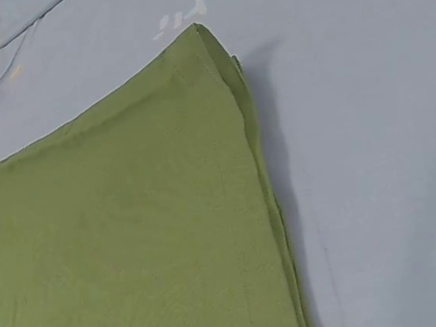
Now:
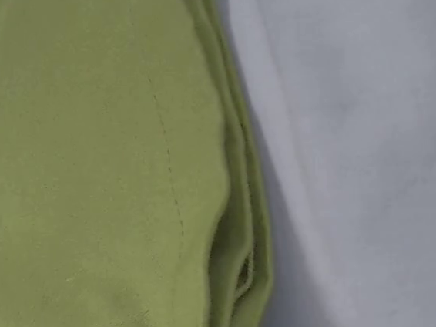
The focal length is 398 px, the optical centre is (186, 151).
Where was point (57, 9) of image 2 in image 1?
[161, 196]
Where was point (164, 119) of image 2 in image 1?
[254, 307]
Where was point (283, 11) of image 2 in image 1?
[338, 261]
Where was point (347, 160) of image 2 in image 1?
out of view
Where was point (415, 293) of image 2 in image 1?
out of view
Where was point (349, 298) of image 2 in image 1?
out of view
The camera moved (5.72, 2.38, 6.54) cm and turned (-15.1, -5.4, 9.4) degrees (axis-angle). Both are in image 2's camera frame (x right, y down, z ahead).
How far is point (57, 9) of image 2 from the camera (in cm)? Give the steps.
Same point in image 1: (161, 196)
Lens distortion: too large to triangulate
Estimated depth ≈ 14.8 cm
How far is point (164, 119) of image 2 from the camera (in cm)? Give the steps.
Same point in image 1: (254, 307)
Lens distortion: too large to triangulate
Estimated depth ≈ 10.3 cm
